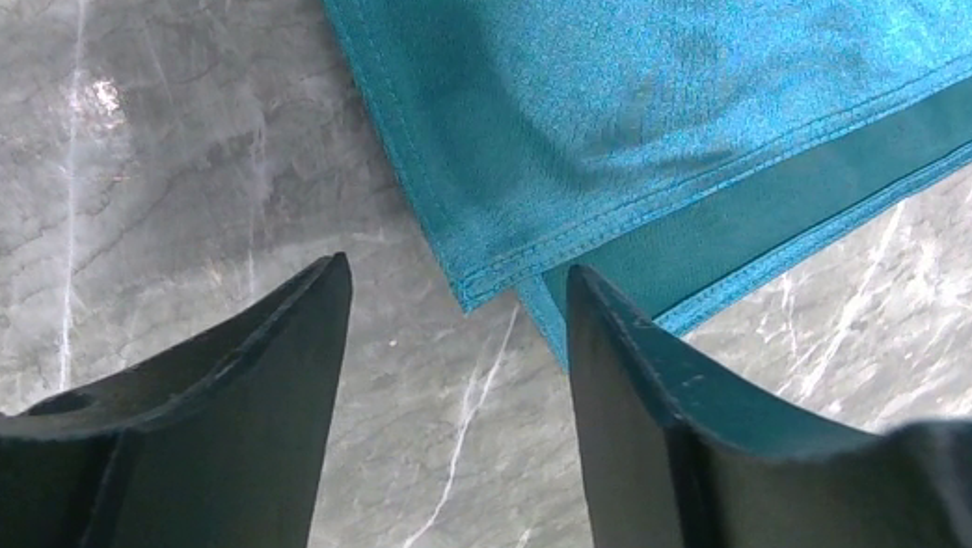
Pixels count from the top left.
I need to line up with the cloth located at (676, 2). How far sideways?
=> Right by 5 cm
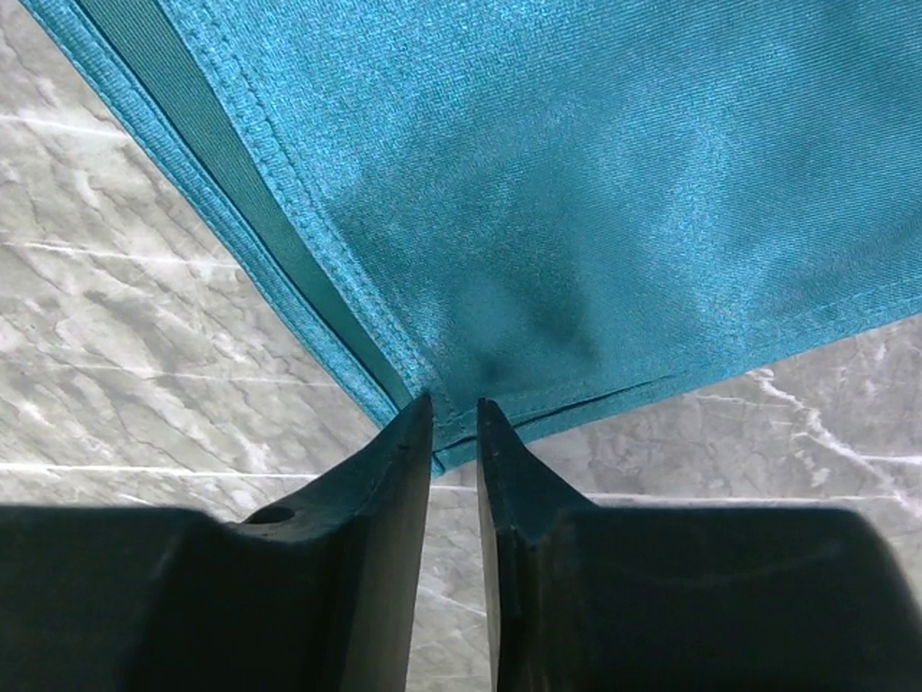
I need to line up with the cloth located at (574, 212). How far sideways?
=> Right by 3 cm
